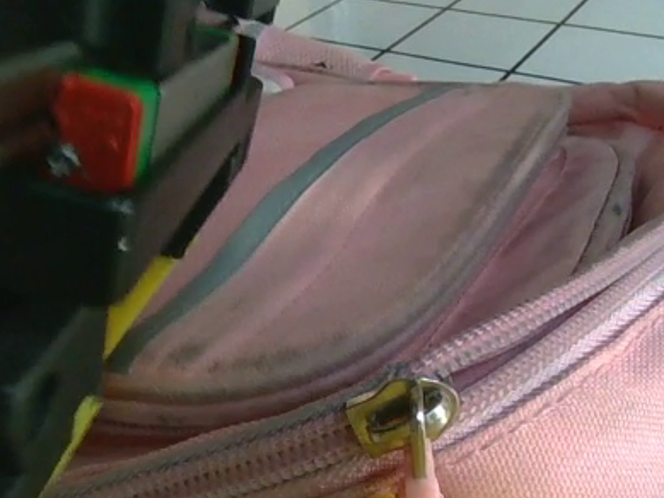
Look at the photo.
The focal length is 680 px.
**What's the 3D distance the spot at x=171, y=473 to the spot at x=446, y=398, in centimetres?**
4.3 centimeters

**From the camera, how far is the spot at x=171, y=473, in centimetres?**
9.9 centimeters

**Is the spot at x=101, y=333 less than 10 centimeters away from where the picture was taken?**
yep

**When you look at this picture and think about how far things are from the camera, which would you say is nearer, the spot at x=463, y=401 or the spot at x=471, y=41?**
the spot at x=463, y=401

**how far is it the spot at x=471, y=41 to the spot at x=463, y=401
Report lengths in centimetres.**
46.7 centimeters

**How far away does the spot at x=446, y=398 sit from the point where this was shot, in centimetres?**
8.6 centimeters

**what depth is the spot at x=390, y=396 at
Report lengths in centimetres.**
8.6 centimeters

